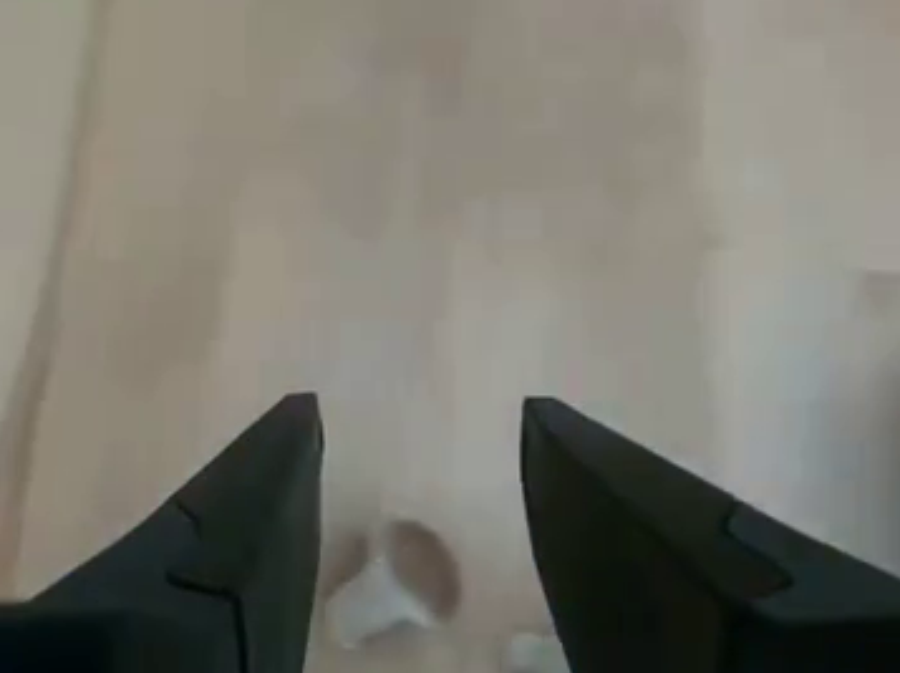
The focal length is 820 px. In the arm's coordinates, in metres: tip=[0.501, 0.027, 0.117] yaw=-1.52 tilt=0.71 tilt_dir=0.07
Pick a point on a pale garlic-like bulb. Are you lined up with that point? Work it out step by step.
Pale garlic-like bulb: at (386, 588)
Where the gripper would land if lowered straight down: (390, 512)
Gap right in the image ~ -0.001 m
Gap up in the image ~ -0.019 m
Image right, in the arm's axes = (cos(yaw), sin(yaw)) = (cos(-1.52), sin(-1.52)) = (0.051, -0.999)
Image up, in the arm's axes = (-sin(yaw), cos(yaw)) = (0.999, 0.051)
Move = gap right * image right + gap up * image up = -0.001 * (0.051, -0.999) + (-0.019) * (0.999, 0.051) = (-0.019, 0.000) m
Target = tip + move = (0.501, 0.027) + (-0.019, 0.000) = (0.482, 0.027) m
Length of the move = sqrt((-0.019)**2 + 0.000**2) = 0.019 m
Lined up (within 0.02 m)? 0.019 < 0.02, so yes
